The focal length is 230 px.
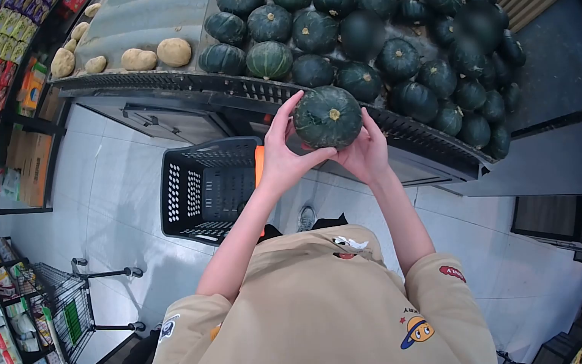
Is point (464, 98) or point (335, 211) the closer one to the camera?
point (464, 98)

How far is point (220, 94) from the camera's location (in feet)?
1.809

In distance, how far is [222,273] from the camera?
32.2cm

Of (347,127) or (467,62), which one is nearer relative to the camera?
(347,127)

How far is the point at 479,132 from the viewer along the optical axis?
0.408 metres

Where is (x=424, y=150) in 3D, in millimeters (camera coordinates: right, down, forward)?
(383, -94, 589)

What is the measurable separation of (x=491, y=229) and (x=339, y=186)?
1416mm

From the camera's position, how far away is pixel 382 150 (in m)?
0.307

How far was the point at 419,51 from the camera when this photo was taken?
443 mm

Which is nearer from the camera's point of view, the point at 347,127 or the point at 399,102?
the point at 347,127

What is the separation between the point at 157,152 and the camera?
1.485 metres

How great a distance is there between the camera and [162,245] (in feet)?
4.616

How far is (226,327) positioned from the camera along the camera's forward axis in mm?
231

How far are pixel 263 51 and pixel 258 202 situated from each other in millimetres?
289

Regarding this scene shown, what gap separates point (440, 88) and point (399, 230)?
309 millimetres

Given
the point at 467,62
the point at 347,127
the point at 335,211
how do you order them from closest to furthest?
the point at 347,127 → the point at 467,62 → the point at 335,211

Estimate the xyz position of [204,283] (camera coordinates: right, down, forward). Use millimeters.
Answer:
(-135, 159, 324)

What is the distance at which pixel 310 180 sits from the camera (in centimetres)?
142.4

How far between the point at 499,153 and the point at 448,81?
9.75 inches

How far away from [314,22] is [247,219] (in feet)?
1.239

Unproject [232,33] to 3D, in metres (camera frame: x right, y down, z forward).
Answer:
(-0.110, -0.294, 0.380)

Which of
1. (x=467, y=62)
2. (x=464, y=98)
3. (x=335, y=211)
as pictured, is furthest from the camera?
(x=335, y=211)

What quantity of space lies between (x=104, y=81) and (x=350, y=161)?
76.4 centimetres
